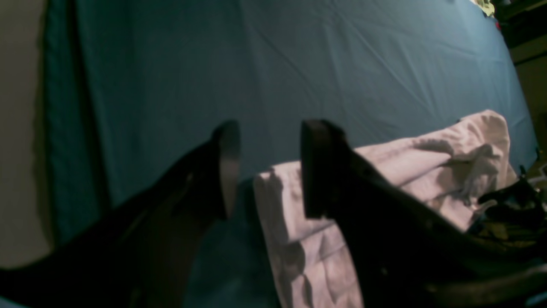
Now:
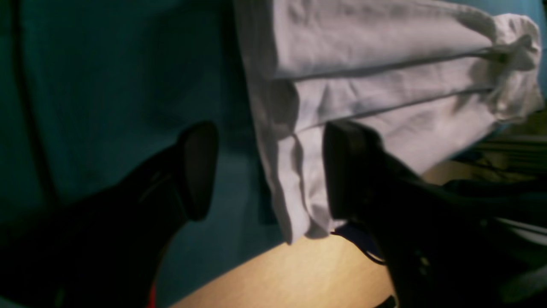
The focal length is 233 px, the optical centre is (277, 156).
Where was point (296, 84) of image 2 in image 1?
[302, 242]
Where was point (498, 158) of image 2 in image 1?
[499, 229]
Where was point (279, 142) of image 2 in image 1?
[292, 282]
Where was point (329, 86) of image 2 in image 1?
[325, 234]
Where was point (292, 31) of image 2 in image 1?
[295, 207]
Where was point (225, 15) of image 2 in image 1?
[248, 195]
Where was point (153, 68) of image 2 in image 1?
[202, 245]
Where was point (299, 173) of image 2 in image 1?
[310, 306]
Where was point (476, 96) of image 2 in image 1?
[449, 197]
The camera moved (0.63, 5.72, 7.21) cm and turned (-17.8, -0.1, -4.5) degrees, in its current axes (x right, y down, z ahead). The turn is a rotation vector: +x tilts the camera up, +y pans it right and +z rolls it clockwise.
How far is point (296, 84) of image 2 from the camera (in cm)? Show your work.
Match in image 1: (302, 242)
Lens distortion: small
With the camera's turn undone = (302, 242) rotated by (17.8, 0.1, 4.5) degrees = (297, 168)
Parallax in y = 168 − 84 = 84 px
Pixels from centre = 168 − 156 = 12 px
Depth = (focal length × move down − pixels from centre × move ahead) / parallax = (233 × 5.72 − 12 × 7.21) / 84 = (1332.76 − 86.52) / 84 = 1246.24 / 84 = 14.8 cm
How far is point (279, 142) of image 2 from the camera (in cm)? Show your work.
Match in image 1: (292, 282)
Lens distortion: small
With the camera's turn undone = (292, 282) rotated by (17.8, 0.1, 4.5) degrees = (285, 200)
Parallax in y = 200 − 142 = 58 px
Pixels from centre = 200 − 156 = 44 px
Depth = (focal length × move down − pixels from centre × move ahead) / parallax = (233 × 5.72 − 44 × 7.21) / 58 = (1332.76 − 317.24) / 58 = 1015.52 / 58 = 17.5 cm
